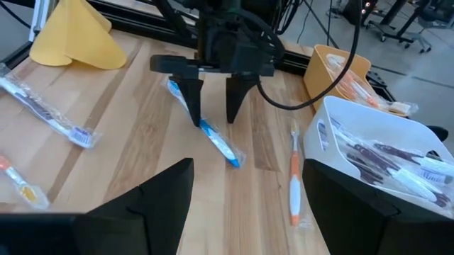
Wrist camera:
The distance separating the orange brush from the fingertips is 0.239 metres.
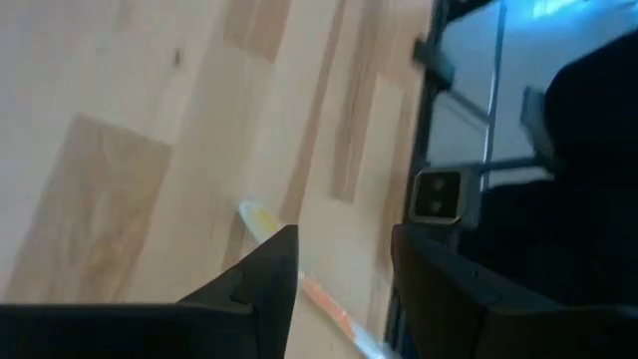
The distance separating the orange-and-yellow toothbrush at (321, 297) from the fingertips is 0.131 metres.
